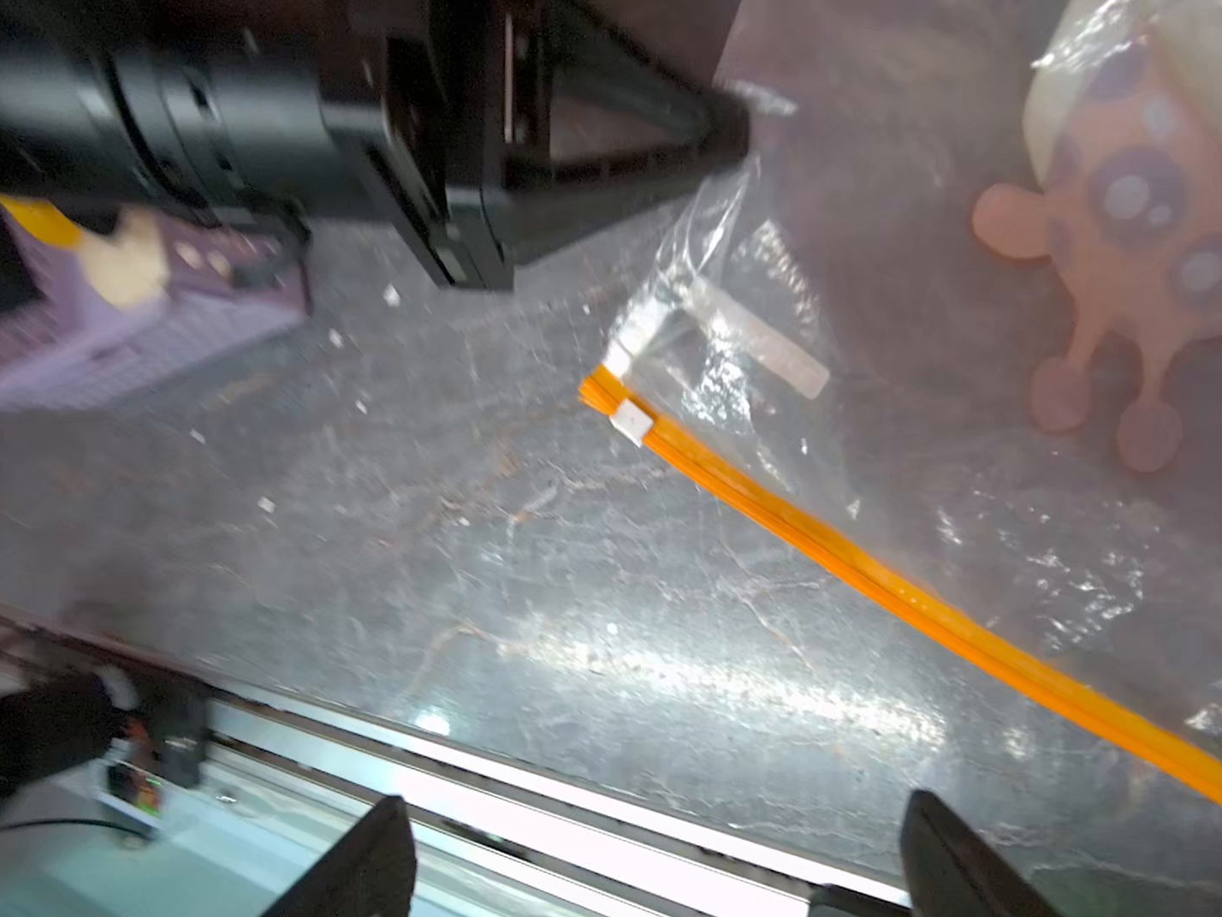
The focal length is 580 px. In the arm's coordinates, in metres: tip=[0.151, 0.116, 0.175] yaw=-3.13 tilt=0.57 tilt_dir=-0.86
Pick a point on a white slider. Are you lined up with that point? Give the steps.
White slider: at (633, 419)
Going straight down, the gripper lands at: (801, 615)
Error right in the picture ~ -0.077 m
Error up in the picture ~ 0.081 m
Picture right, in the arm's axes = (cos(yaw), sin(yaw)) = (cos(-3.13), sin(-3.13)) = (-1.000, -0.012)
Picture up, in the arm's axes = (-sin(yaw), cos(yaw)) = (0.012, -1.000)
Move = error right * picture right + error up * picture up = -0.077 * (-1.000, -0.012) + 0.081 * (0.012, -1.000) = (0.078, -0.080) m
Goal = tip + move = (0.151, 0.116) + (0.078, -0.080) = (0.229, 0.036) m
Length of the move = sqrt(0.078**2 + (-0.080)**2) = 0.112 m
Lined up (within 0.02 m)? 0.112 >= 0.02, so no
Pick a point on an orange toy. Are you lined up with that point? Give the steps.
Orange toy: at (1155, 293)
Going straight down, the gripper lands at: (801, 615)
Error right in the picture ~ 0.118 m
Error up in the picture ~ 0.116 m
Picture right, in the arm's axes = (cos(yaw), sin(yaw)) = (cos(-3.13), sin(-3.13)) = (-1.000, -0.012)
Picture up, in the arm's axes = (-sin(yaw), cos(yaw)) = (0.012, -1.000)
Move = error right * picture right + error up * picture up = 0.118 * (-1.000, -0.012) + 0.116 * (0.012, -1.000) = (-0.117, -0.117) m
Goal = tip + move = (0.151, 0.116) + (-0.117, -0.117) = (0.034, -0.001) m
Length of the move = sqrt((-0.117)**2 + (-0.117)**2) = 0.165 m
Lined up (within 0.02 m)? 0.165 >= 0.02, so no
